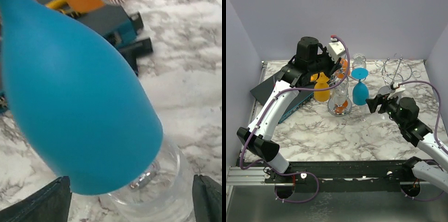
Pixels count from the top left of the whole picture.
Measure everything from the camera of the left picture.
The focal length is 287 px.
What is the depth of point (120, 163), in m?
0.179
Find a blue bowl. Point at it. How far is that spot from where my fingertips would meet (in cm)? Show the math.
Where the fingertips would meet: at (132, 183), depth ≈ 14.9 cm
Blue bowl: at (76, 92), depth ≈ 14.6 cm
Ahead = object depth - fingertip depth = 14.6 - 14.9 = -0.3 cm
Right of the fingertips ≈ -2.8 cm
Down from the fingertips ≈ -4.6 cm
Total distance = √(ahead² + right² + down²) = √((-0.3)² + (-2.8)² + (-4.6)²) = 5.4 cm
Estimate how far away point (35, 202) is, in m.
0.107
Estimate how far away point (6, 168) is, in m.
0.458
